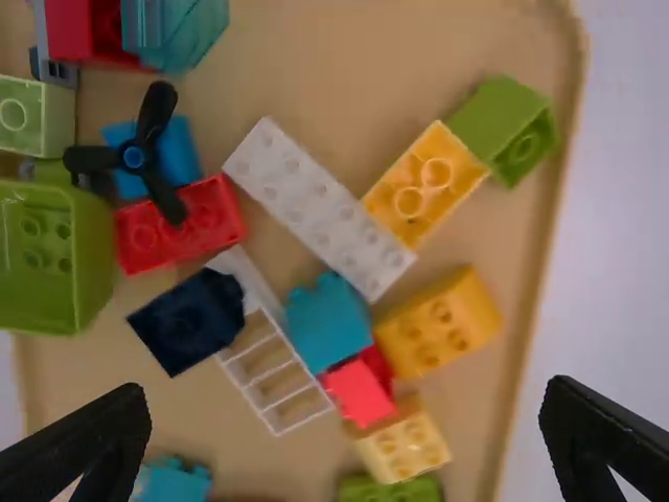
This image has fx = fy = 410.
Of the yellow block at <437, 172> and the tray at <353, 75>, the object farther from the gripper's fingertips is the tray.
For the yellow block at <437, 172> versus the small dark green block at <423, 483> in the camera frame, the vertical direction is up.
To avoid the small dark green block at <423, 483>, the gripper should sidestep left.
